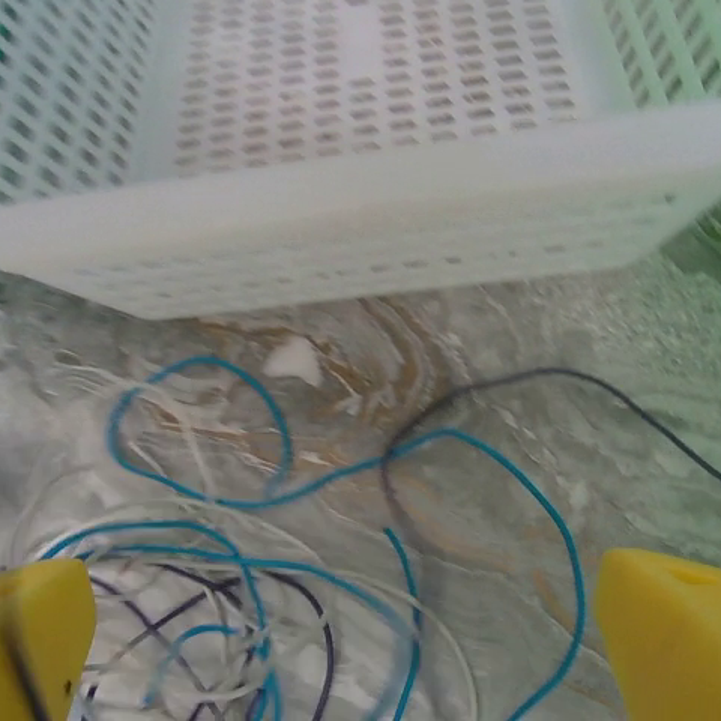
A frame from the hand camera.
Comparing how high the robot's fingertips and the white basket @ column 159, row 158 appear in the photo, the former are lower.
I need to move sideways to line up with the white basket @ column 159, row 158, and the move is 79 millimetres to the left.
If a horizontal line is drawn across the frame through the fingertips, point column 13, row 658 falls below it.
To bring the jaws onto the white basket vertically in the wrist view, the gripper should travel 43 millimetres up.
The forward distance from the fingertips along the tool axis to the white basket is 206 millimetres.
